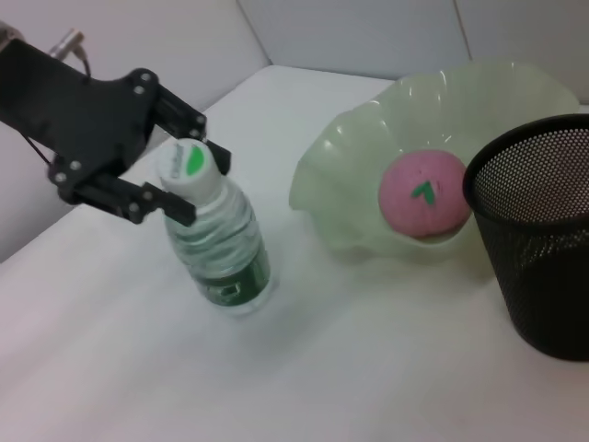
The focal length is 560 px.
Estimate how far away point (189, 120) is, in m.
0.365
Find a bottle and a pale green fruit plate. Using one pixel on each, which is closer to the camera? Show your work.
Bottle: pixel (222, 250), depth ≈ 38.7 cm
Pale green fruit plate: pixel (453, 110), depth ≈ 48.7 cm
Comparison: 38.7 < 48.7
Closer to the camera: bottle
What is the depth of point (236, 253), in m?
0.392
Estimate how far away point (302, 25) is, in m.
0.729
